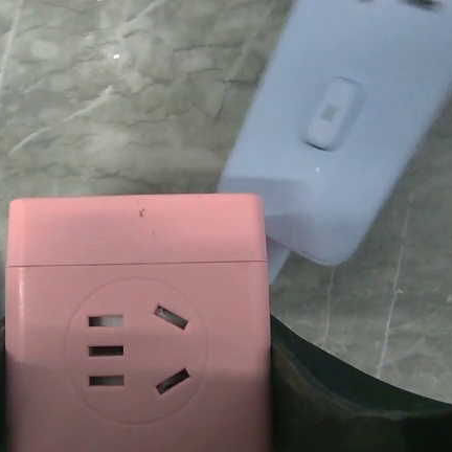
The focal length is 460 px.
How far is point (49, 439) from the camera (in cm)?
9.6
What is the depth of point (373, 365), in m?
0.179
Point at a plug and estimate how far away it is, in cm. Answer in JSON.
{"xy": [138, 303], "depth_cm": 9.7}
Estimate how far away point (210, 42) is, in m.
0.147
